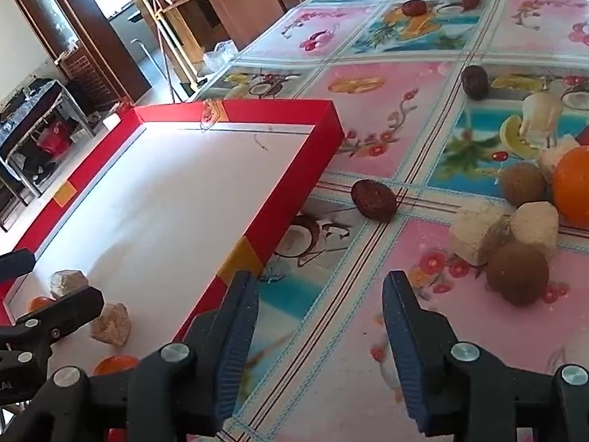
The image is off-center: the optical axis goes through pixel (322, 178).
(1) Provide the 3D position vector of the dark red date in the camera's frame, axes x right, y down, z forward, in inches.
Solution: (1.1, 0.3, 7.5)
